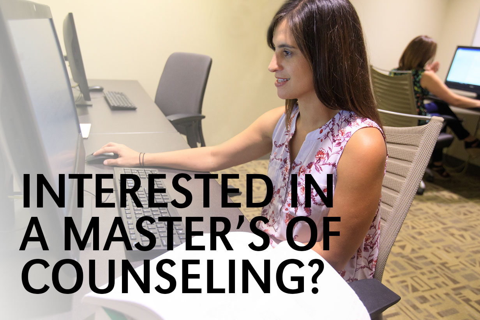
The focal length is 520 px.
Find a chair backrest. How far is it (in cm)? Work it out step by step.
Position in the image: (402, 179)
Edge pixels: (375, 277), (431, 117)
Apparent span = √((431 - 375)² + (277 - 117)²) = 170 px
Real span ≈ 44.5 cm
Depth = focal length · real span / apparent span = 520 · 44.5 / 170 = 136.1 cm
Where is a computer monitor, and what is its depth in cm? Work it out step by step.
Position in the image: (76, 59)
Edge pixels: (67, 14), (85, 104)
Apparent span = √((85 - 67)² + (104 - 14)²) = 92 px
Real span ≈ 38.1 cm
Depth = focal length · real span / apparent span = 520 · 38.1 / 92 = 215.3 cm
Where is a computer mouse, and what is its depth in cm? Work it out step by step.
Position in the image: (99, 158)
Edge pixels: (85, 160), (118, 155)
Apparent span = √((118 - 85)² + (160 - 155)²) = 33 px
Real span ≈ 9.9 cm
Depth = focal length · real span / apparent span = 520 · 9.9 / 33 = 156.0 cm
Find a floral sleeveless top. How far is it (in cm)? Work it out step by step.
Position in the image: (319, 167)
Edge pixels: (297, 106), (346, 280)
Apparent span = √((346 - 297)² + (280 - 106)²) = 181 px
Real span ≈ 46.9 cm
Depth = focal length · real span / apparent span = 520 · 46.9 / 181 = 134.7 cm
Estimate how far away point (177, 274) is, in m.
0.889
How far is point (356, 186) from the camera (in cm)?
120.2
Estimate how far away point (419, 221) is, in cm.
273.1
